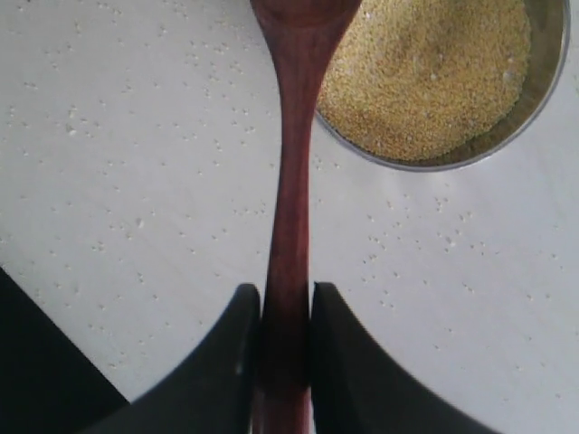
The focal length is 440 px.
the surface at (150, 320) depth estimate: 12.1 in
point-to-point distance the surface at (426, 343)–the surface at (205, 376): 10.4 in
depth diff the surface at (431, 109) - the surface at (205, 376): 6.8 in
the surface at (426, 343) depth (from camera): 12.0 in
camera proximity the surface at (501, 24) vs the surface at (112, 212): the surface at (501, 24)
